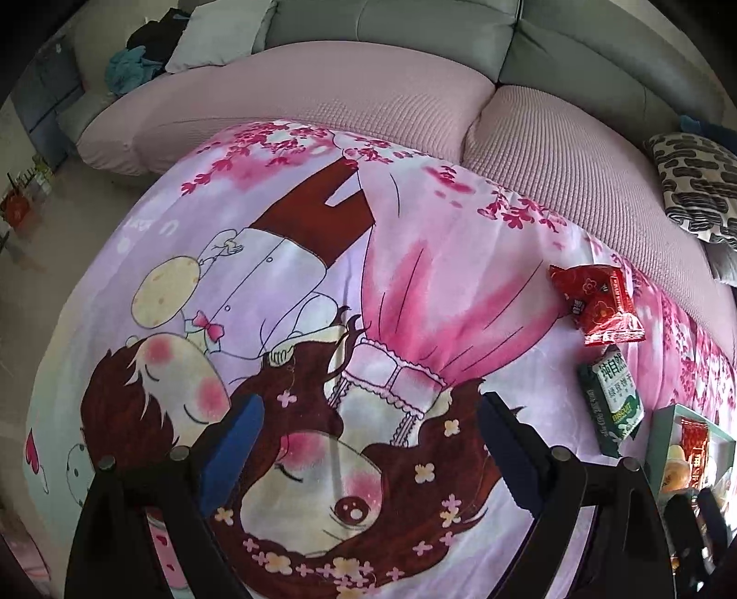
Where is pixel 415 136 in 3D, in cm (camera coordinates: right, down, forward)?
(5.8, -20.7, 31.4)

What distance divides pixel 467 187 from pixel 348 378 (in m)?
0.20

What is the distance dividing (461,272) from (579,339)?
0.11 metres

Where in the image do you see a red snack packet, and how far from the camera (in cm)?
(596, 301), 15.0 cm

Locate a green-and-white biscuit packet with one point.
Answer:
(612,400)

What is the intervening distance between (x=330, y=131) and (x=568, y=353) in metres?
0.32

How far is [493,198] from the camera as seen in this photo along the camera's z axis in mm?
235

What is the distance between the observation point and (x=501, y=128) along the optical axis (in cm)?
33.9

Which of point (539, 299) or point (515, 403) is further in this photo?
point (539, 299)

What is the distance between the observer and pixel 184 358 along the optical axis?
0.509ft

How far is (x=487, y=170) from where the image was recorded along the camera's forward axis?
11.77 inches

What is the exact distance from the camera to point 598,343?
144 millimetres

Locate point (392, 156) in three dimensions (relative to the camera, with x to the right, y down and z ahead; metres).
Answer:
(0.024, -0.142, 0.257)

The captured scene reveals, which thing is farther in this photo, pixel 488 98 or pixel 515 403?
pixel 488 98

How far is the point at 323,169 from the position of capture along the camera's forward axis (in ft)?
0.78

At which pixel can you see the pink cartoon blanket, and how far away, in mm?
(321, 296), 177 mm

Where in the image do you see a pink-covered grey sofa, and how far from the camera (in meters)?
[369, 86], 0.367 meters

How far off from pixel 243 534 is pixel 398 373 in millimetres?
143

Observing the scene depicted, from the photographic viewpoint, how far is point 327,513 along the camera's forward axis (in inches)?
4.94

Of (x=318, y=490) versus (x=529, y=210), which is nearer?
(x=318, y=490)

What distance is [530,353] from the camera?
0.17 meters
